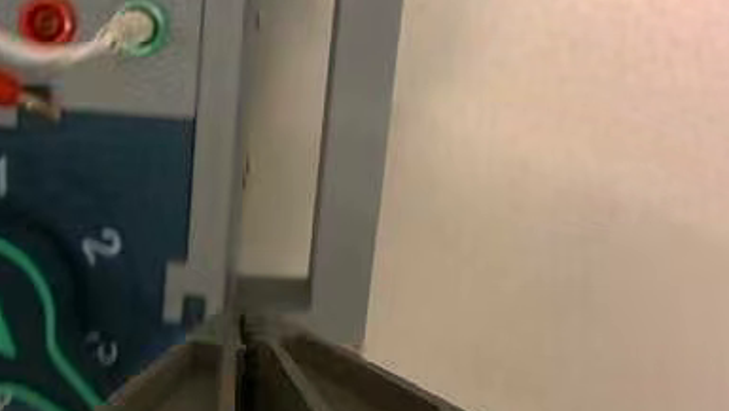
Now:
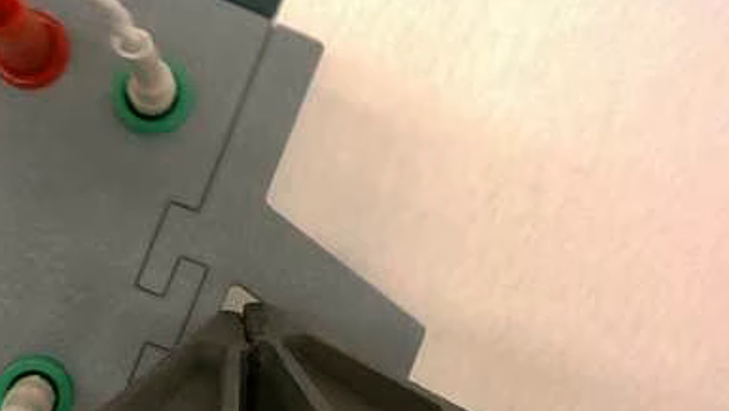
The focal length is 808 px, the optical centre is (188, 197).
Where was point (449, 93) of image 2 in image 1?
out of view
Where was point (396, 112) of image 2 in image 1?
out of view
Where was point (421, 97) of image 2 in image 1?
out of view
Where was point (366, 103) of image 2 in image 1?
out of view
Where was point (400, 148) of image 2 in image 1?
out of view
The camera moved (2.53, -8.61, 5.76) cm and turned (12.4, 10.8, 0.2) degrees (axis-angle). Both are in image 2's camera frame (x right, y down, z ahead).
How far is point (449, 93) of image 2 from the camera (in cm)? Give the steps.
Match in image 1: out of view, so can't triangulate
Depth ≈ 16.2 cm
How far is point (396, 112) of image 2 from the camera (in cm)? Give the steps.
Match in image 1: out of view, so can't triangulate
Depth ≈ 16.1 cm
